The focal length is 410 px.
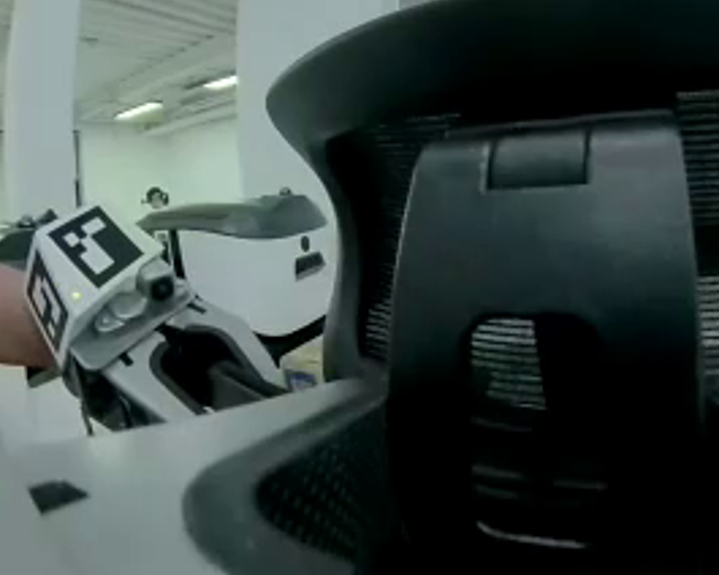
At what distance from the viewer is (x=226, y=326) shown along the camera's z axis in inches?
13.13

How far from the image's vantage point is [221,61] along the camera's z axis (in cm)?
420.6

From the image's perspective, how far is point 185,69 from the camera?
4.517 m

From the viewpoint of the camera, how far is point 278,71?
5.704ft

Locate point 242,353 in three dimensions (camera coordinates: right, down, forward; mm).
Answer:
(-83, 47, 322)

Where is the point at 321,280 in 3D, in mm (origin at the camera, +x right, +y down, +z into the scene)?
(-130, -23, 1518)

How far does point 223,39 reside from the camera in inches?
148.90

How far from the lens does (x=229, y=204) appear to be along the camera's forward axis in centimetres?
139.9

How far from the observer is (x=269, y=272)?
134.7 cm

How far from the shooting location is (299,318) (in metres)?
1.423

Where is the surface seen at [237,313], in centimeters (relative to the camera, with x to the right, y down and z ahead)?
(-36.1, 8.0, 133.4)

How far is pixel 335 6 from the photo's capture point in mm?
1446
